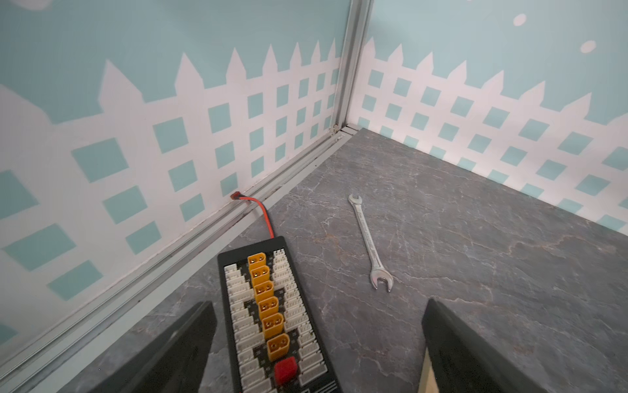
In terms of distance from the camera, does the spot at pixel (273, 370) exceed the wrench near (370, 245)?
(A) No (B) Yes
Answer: (A)
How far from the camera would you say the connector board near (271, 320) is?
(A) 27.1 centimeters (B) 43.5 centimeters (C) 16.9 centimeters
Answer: (C)
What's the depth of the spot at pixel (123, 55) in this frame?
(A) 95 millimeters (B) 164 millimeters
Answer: (B)
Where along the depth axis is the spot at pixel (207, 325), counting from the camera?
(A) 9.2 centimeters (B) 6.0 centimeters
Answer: (A)
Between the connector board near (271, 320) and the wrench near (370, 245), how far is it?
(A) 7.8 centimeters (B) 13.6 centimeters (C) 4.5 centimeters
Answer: (B)
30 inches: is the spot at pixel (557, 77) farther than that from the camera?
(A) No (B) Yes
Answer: (A)
